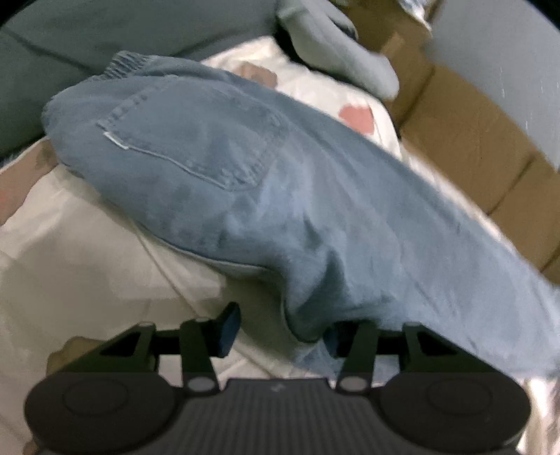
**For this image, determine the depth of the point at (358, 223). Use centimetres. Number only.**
23.4

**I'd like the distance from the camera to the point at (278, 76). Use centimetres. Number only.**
34.8

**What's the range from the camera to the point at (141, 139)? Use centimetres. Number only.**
18.2

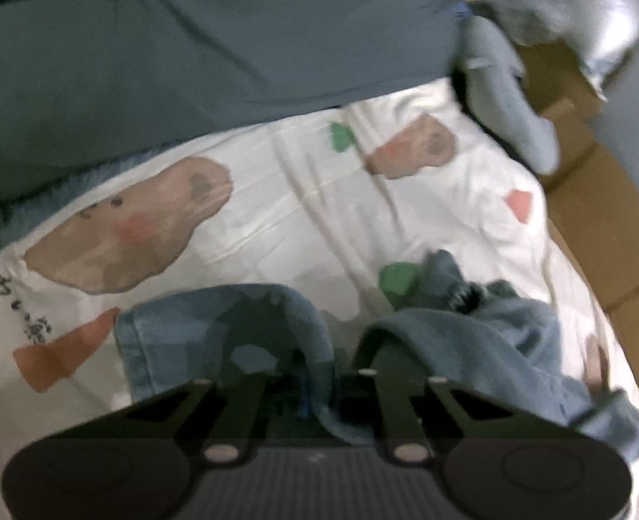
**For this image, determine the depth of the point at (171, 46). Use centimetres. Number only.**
21.2

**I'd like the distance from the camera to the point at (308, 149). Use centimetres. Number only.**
35.2

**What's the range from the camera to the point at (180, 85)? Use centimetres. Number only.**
24.6

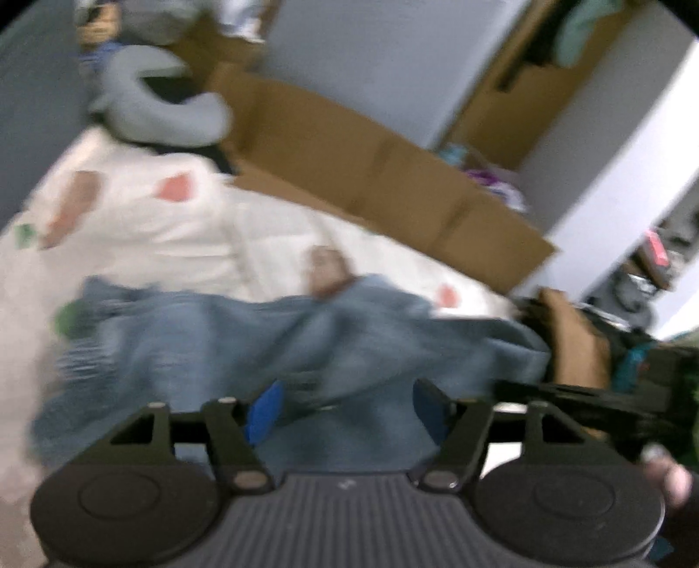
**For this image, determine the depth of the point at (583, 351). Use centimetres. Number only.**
58.3

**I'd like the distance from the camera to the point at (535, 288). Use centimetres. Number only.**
72.7

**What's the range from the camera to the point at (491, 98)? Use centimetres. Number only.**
69.8

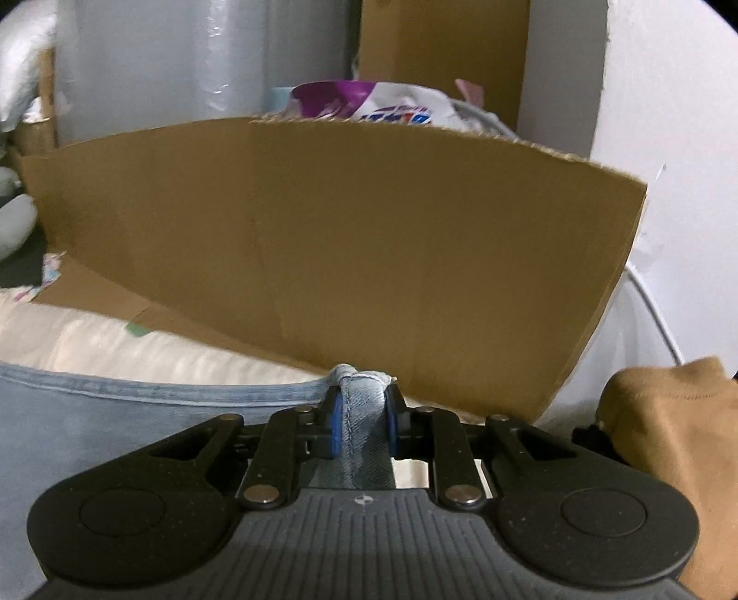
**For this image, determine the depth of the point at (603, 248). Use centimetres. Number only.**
14.5

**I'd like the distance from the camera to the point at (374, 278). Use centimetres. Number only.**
22.7

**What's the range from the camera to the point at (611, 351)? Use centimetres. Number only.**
20.0

